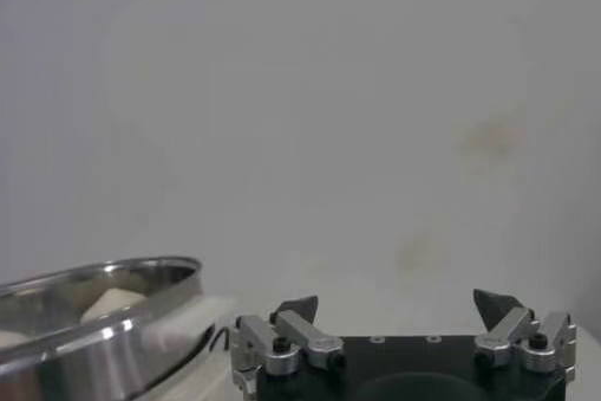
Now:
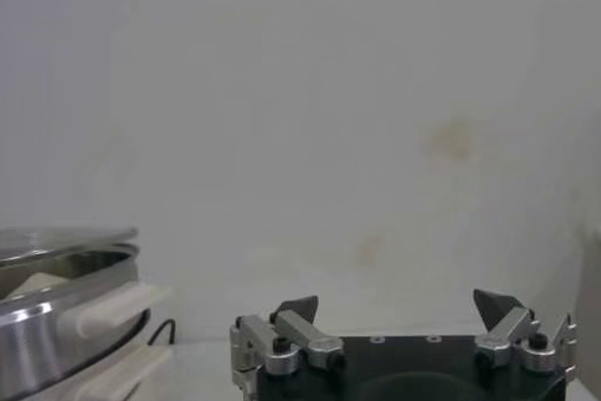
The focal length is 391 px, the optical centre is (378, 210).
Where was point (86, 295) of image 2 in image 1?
[161, 310]
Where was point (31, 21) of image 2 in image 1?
[88, 53]
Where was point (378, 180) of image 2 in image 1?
[419, 183]
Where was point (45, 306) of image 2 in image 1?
[127, 324]
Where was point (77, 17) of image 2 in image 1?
[127, 45]
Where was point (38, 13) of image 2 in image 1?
[94, 45]
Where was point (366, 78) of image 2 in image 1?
[402, 83]
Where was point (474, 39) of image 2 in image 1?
[509, 36]
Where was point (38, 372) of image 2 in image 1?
[125, 384]
